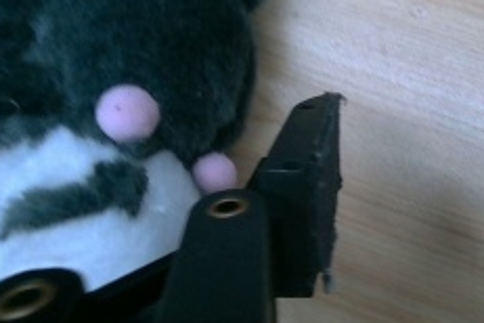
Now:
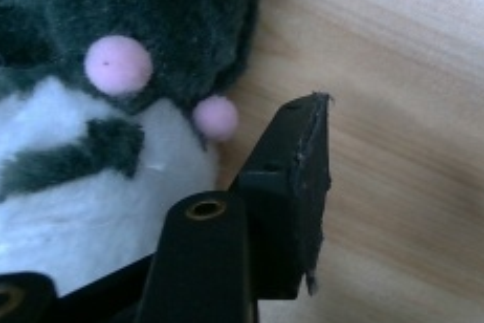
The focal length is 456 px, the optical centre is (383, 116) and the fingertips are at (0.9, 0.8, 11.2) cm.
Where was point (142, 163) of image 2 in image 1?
[145, 205]
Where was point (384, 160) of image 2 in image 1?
[378, 216]
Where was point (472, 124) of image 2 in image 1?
[460, 176]
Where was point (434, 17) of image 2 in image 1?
[418, 80]
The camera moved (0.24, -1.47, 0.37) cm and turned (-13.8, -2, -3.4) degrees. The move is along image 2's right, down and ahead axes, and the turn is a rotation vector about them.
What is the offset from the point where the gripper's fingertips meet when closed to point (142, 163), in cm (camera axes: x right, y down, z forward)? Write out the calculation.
Same point in image 1: (145, 205)
Lens distortion: small
Without the rotation = (145, 205) rotated by (13.8, 2, 3.4) degrees = (167, 80)
Parallax in y = 80 - 163 = -83 px
Pixels from centre = 80 - 116 = -36 px
Depth = (focal length × move down - pixels from centre × move ahead) / parallax = (456 × (-1.47) - (-36) × 0.37) / (-83) = (-670.32 - (-13.32)) / (-83) = -657 / (-83) = 7.9 cm
Right of the camera = (x - centre x) × depth / focal length = (142 - 383) × 7.9 / 456 = -4.2 cm
Down from the camera = (y - centre y) × depth / focal length = (163 - 116) × 7.9 / 456 = 0.8 cm
From the fingertips = (right, down, depth) - fingertips = (-4.2, 0.8, 7.9) - (0.9, 0.8, 11.2) = (-5.1, 0.0, -3.3) cm
Between the fingers? no
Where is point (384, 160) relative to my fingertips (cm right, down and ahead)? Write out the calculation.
Same point in image 1: (378, 216)
Lens distortion: small
Without the rotation = (378, 216) rotated by (13.8, 2, 3.4) degrees = (391, 105)
Parallax in y = 105 - 160 = -55 px
Pixels from centre = 105 - 116 = -11 px
Depth = (focal length × move down - pixels from centre × move ahead) / parallax = (456 × (-1.47) - (-11) × 0.37) / (-55) = (-670.32 - (-4.07)) / (-55) = -666.25 / (-55) = 12.1 cm
Right of the camera = (x - centre x) × depth / focal length = (384 - 383) × 12.1 / 456 = 0.0 cm
Down from the camera = (y - centre y) × depth / focal length = (160 - 116) × 12.1 / 456 = 1.2 cm
From the fingertips = (right, down, depth) - fingertips = (0.0, 1.2, 12.1) - (0.9, 0.8, 11.2) = (-0.9, 0.4, 0.9) cm
Between the fingers? maybe
